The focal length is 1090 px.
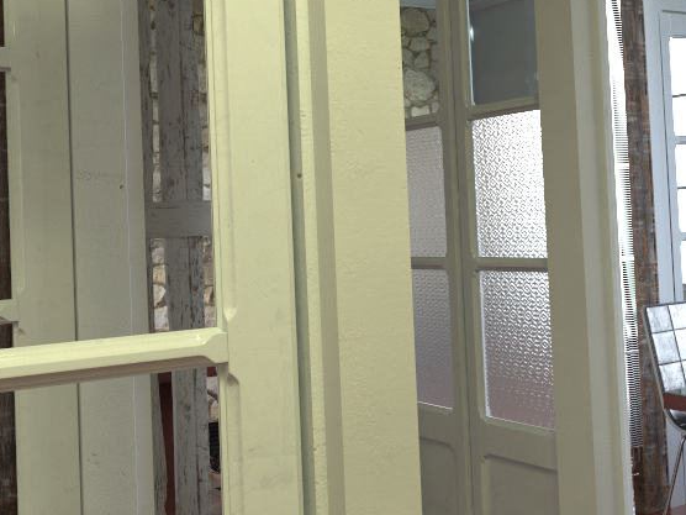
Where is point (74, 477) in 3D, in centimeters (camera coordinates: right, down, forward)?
(-46, 38, 200)

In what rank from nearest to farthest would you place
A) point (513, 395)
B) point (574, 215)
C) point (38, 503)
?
point (38, 503) → point (574, 215) → point (513, 395)

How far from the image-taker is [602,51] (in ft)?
8.53

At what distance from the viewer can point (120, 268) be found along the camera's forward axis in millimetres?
2022

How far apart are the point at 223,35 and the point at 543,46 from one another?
5.27 feet

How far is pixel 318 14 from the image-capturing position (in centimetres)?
123

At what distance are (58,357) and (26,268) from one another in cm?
87

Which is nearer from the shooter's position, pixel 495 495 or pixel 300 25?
pixel 300 25

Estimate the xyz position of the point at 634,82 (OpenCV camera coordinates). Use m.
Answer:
(1.26, -0.76, 4.61)

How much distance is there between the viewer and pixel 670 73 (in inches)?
186

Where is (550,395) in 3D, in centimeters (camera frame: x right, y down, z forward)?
(55, 36, 287)

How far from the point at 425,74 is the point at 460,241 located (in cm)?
53

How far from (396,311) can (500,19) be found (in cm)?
187

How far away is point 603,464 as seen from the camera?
8.56 feet

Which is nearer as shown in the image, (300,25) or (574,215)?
(300,25)

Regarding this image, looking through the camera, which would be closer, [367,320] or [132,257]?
[367,320]

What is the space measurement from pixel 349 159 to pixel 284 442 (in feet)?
1.06

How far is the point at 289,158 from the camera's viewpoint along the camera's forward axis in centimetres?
127

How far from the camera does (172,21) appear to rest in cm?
369

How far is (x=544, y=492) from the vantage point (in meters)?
2.92

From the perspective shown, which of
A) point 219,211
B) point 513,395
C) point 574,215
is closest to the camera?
point 219,211

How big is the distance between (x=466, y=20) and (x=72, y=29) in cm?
142

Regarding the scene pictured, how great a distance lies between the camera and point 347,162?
1.23 metres
